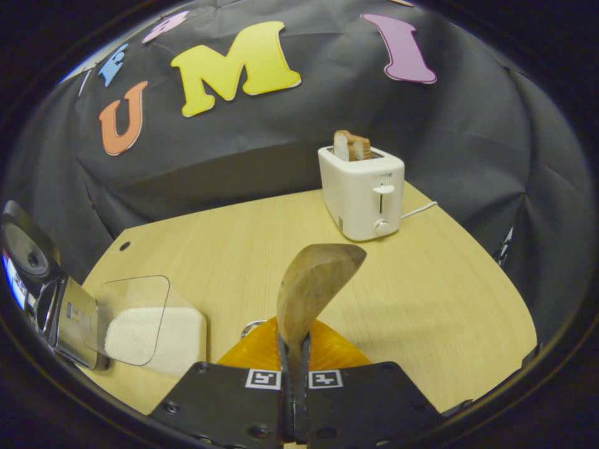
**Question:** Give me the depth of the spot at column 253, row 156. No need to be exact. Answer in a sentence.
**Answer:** I'd say 514 mm.

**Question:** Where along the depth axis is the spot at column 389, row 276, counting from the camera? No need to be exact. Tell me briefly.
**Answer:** 282 mm or so.

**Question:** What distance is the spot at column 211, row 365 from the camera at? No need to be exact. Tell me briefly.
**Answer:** 63 mm, roughly.

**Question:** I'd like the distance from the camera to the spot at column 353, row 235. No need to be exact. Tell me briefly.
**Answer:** Roughly 353 mm from the viewpoint.

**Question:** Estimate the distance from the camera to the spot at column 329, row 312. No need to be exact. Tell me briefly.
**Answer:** About 249 mm from the camera.

